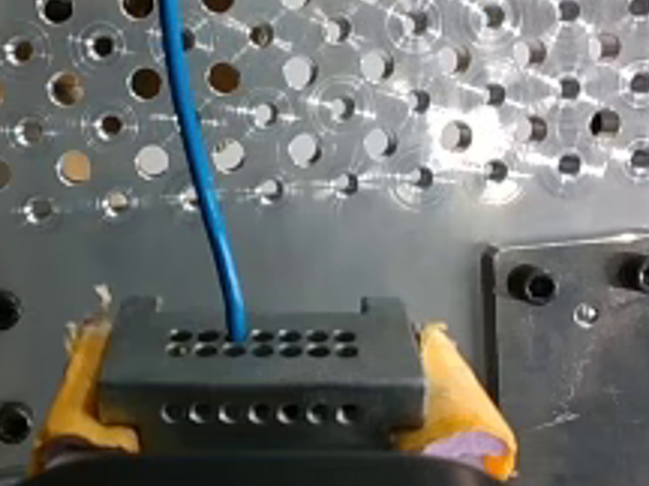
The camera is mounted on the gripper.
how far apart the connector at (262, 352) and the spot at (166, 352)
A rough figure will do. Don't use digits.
twelve millimetres
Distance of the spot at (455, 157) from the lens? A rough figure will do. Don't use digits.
two hundred forty-three millimetres
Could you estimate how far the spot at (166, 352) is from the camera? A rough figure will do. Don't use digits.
one hundred fifteen millimetres
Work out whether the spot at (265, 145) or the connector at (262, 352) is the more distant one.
the spot at (265, 145)
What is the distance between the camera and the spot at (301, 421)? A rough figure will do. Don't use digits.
one hundred eleven millimetres
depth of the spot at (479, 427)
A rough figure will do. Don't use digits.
one hundred thirteen millimetres
